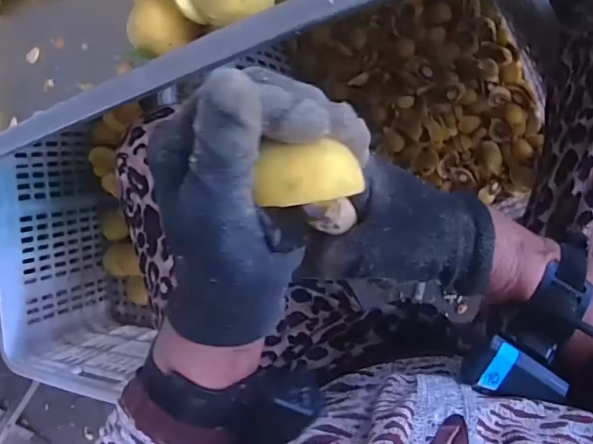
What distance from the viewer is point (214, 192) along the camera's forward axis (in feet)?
0.751

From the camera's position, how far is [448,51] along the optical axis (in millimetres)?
692

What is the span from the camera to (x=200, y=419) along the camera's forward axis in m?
0.293

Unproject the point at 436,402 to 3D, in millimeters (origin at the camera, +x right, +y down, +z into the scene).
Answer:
(85, 100, 288)

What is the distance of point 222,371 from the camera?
11.20 inches

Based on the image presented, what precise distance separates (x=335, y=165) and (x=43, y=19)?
412 millimetres

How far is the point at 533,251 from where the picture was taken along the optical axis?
296 millimetres

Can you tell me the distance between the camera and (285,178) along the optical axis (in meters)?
0.232

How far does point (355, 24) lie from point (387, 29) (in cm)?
4.7

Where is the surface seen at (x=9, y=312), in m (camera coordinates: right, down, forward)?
(-0.439, 0.151, 0.745)

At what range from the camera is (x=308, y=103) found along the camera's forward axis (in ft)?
0.750

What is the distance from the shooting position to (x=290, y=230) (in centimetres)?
26.4

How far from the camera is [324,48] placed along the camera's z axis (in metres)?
0.745

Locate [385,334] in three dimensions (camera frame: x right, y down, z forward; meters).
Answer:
(0.080, 0.094, 0.446)
